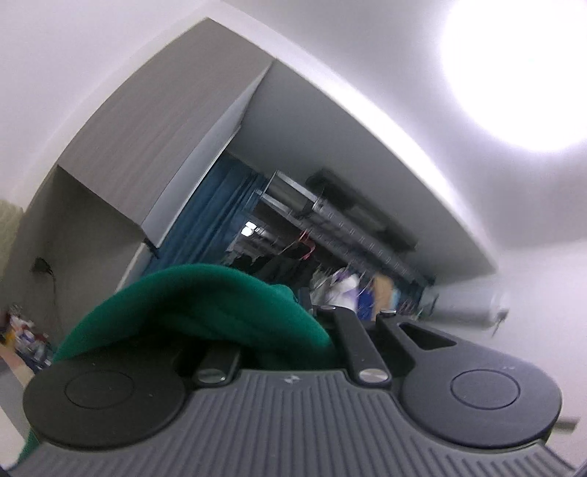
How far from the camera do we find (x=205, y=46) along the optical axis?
1180mm

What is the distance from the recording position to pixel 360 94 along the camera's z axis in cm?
158.2

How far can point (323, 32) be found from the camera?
128.3 cm

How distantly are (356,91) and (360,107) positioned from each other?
0.119 metres

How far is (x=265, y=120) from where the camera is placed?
1.922 metres

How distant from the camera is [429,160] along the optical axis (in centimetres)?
176.9

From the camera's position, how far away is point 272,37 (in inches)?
54.70

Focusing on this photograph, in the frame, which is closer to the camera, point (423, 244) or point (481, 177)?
point (481, 177)

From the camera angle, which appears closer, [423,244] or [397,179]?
[397,179]

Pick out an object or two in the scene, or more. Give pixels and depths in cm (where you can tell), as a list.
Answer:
- ceiling light [521,70]
- blue curtain [213,220]: 229.2 cm
- green garment [206,312]
- clothes rack [352,228]: 204.5 cm

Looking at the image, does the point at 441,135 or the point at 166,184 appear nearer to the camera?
the point at 166,184

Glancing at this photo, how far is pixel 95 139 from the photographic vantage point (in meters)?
0.900

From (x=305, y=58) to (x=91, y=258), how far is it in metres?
1.711

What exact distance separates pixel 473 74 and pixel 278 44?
3.846ft

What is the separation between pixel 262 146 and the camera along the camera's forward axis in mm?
2201

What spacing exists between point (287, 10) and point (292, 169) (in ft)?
4.327

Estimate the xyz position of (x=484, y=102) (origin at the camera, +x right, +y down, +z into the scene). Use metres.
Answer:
(1.127, -0.768, 1.176)

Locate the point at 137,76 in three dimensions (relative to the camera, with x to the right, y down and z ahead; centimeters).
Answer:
(-74.7, -75.7, 100.1)
